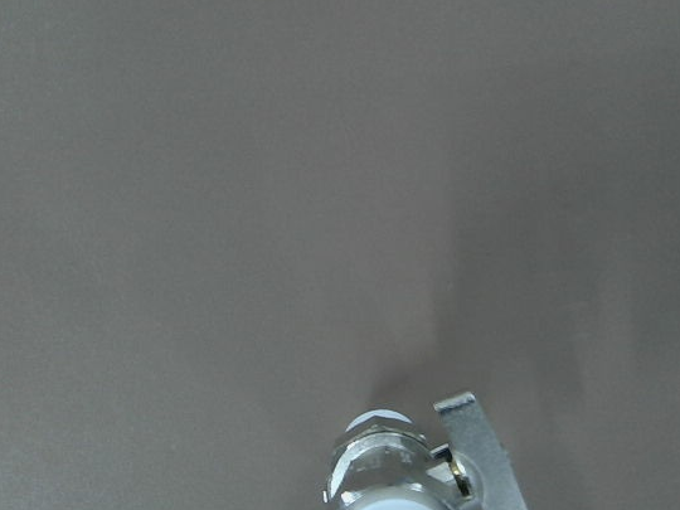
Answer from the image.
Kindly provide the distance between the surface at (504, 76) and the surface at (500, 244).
approx. 6.3 cm
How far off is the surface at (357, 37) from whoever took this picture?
approx. 22.1 cm
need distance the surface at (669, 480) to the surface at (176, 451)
approx. 19.7 cm
